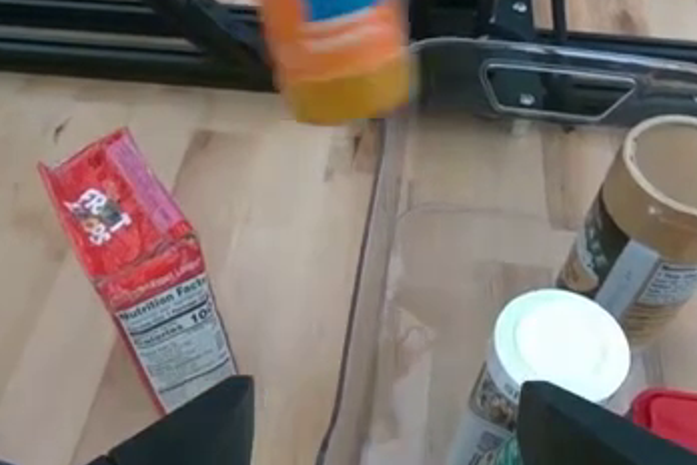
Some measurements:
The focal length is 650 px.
Prompt: What's the distance between the gripper's fingertips and the orange jar @ (329, 17)? Round it. Don't use digits.
Response: thirteen centimetres

Prompt: Range to the brown-lidded jar @ (681, 197)? Round it. Don't use digits.
Response: twenty-six centimetres

Prompt: fingertips—the white-lidded jar @ (561, 351) distance? Round it. Don't use digits.
Response: twelve centimetres

Prompt: So is the brown-lidded jar @ (681, 197) left of the fingers, or right of them?
Response: right

